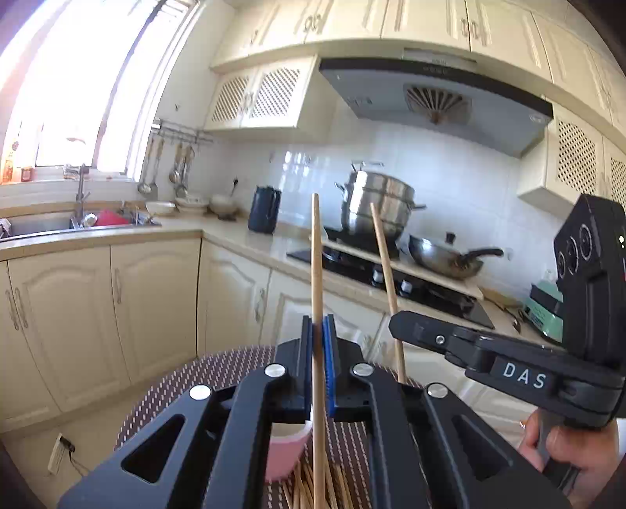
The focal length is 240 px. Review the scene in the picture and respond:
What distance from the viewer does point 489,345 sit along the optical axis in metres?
0.10

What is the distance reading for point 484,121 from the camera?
2.078ft

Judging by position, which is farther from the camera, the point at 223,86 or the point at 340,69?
the point at 223,86

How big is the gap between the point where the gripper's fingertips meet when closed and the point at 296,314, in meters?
0.64

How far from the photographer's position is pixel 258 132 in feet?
3.67

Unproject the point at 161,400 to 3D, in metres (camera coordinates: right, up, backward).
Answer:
(-0.217, -0.196, -0.247)

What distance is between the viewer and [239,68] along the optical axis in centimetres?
102.6

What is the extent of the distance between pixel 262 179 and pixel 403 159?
814 mm

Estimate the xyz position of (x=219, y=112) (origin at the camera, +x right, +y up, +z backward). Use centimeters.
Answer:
(-55.5, 87.5, -113.1)

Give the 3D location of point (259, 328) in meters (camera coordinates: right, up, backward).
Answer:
(-0.201, -0.244, -0.842)

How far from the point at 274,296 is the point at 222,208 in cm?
77.4

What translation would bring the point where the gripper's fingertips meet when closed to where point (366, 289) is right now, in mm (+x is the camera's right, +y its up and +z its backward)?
(149, -42, -541)

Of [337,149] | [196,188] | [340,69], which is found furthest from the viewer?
[196,188]

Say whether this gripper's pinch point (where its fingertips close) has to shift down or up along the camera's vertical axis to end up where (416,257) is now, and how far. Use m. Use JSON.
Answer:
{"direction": "up", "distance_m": 0.051}

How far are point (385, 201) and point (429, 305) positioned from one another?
372 mm

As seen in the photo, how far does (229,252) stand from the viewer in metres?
0.86

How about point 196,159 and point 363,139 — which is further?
point 196,159

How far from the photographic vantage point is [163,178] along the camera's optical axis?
43.80 inches

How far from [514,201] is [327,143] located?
995 mm

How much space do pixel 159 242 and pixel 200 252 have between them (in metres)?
0.21

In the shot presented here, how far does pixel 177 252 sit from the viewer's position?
2.719 feet

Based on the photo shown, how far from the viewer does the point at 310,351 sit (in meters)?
0.09

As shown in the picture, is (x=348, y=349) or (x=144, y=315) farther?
(x=144, y=315)

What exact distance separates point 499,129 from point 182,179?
163.3 cm

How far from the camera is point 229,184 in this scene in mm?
1464

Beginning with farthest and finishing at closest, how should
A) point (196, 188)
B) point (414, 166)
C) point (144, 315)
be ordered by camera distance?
point (196, 188)
point (414, 166)
point (144, 315)

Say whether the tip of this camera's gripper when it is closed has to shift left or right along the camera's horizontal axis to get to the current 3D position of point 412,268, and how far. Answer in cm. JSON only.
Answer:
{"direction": "right", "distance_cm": 31.2}
